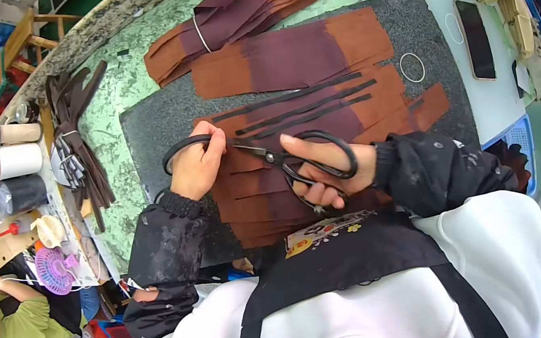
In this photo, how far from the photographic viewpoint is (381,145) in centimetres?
27.1

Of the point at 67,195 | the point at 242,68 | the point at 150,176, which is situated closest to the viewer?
the point at 242,68

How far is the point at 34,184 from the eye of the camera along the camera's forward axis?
1.378 feet

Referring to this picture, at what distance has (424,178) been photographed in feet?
0.797

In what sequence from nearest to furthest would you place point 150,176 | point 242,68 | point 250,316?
point 250,316
point 242,68
point 150,176

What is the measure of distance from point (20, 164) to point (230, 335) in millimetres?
620

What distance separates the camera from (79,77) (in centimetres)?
42.0

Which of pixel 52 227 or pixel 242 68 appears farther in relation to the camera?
pixel 52 227

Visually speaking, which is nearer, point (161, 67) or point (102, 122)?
point (161, 67)

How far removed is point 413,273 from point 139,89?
1.714 ft

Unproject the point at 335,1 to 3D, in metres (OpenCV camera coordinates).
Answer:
(0.129, -0.298, 0.367)

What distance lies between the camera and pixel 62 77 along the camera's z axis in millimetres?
398

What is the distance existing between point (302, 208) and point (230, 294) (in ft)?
0.543

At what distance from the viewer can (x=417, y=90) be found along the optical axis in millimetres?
353

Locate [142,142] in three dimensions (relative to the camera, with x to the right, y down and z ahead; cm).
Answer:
(-23.0, -4.7, 40.8)

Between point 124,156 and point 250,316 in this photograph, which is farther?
point 124,156

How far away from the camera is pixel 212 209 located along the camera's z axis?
1.355 feet

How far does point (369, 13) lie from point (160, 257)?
48.3 cm

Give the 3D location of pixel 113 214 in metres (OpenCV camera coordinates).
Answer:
(-0.347, 0.106, 0.472)

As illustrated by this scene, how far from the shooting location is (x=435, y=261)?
0.624ft

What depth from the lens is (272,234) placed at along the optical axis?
0.410m

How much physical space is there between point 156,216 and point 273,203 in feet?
0.571

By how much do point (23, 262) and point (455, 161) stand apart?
1230 millimetres
